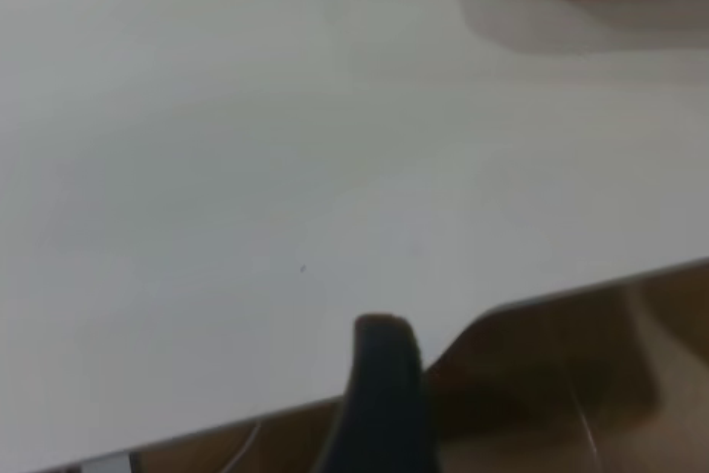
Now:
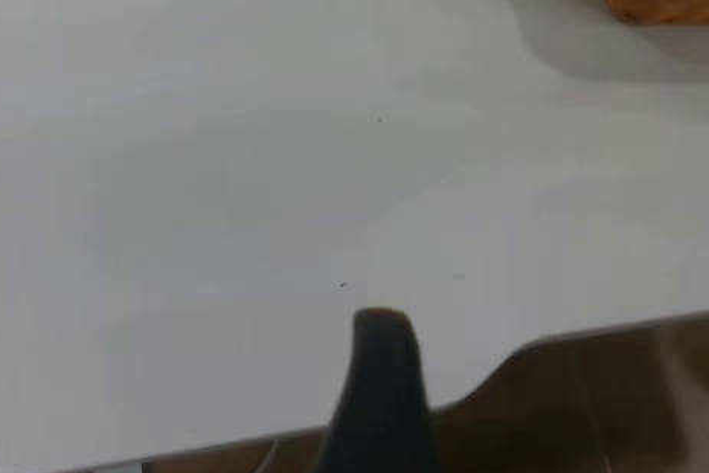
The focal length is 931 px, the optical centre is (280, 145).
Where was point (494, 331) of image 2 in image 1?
[455, 302]
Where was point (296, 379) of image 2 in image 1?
[270, 362]
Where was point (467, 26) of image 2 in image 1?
[411, 9]
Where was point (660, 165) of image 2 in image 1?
[603, 130]
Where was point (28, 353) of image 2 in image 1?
[7, 359]
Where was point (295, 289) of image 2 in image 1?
[262, 276]
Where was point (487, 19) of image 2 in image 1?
[430, 1]
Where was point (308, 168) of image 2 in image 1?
[268, 158]
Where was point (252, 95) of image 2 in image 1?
[208, 91]
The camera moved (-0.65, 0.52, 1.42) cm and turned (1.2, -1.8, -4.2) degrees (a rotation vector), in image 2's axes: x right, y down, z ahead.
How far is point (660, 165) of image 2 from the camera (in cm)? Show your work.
Same point in image 1: (603, 130)
Lens distortion: small
With the camera's turn undone = (603, 130) rotated by (-1.2, 1.8, 4.2) degrees = (636, 174)
Parallax in x = 636 - 660 = -24 px
Pixels from centre = 636 - 280 = 356 px
Depth = (focal length * move right - pixels from centre * move ahead) / parallax = (931 * (-0.65) - 356 * 1.42) / (-24) = (-605.15 - 505.52) / (-24) = -1110.67 / (-24) = 46.3 cm
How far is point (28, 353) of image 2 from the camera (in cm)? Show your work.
Same point in image 1: (7, 359)
Lens distortion: small
With the camera's turn undone = (7, 359) rotated by (-1.2, 1.8, 4.2) degrees = (22, 358)
Parallax in x = 22 - 28 = -6 px, too small to triangulate
Estimated depth ~ 43.7 cm
